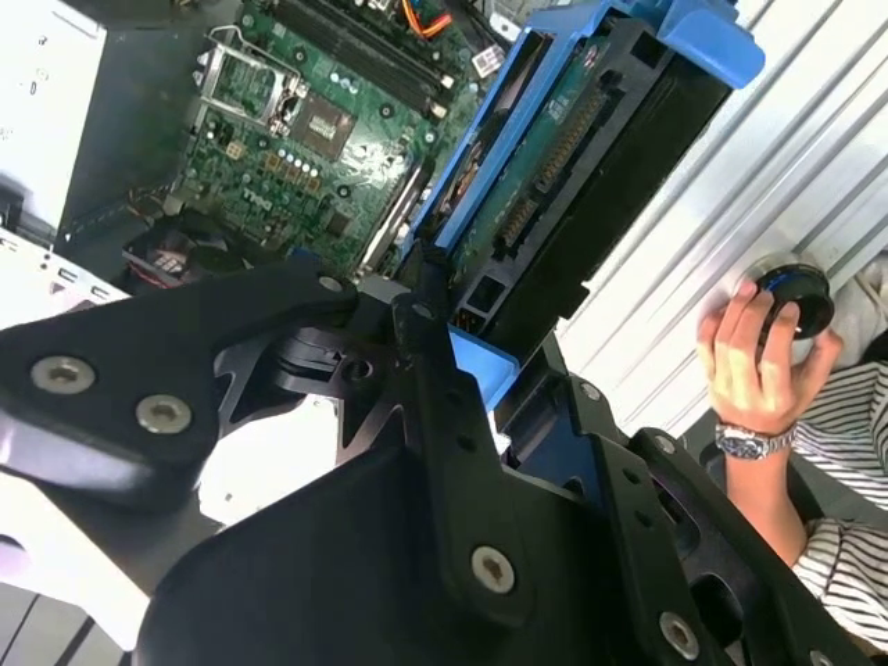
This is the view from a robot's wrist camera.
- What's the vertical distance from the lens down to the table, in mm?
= 475
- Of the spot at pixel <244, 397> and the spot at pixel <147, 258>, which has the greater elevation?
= spot at pixel <244, 397>
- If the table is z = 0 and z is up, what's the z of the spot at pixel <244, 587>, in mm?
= 440
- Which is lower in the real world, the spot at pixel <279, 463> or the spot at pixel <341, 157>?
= spot at pixel <279, 463>
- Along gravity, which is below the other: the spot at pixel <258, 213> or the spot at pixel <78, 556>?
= spot at pixel <258, 213>
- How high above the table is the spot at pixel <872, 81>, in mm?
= 0
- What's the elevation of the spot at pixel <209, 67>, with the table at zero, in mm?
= 49
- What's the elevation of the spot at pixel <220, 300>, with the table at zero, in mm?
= 396
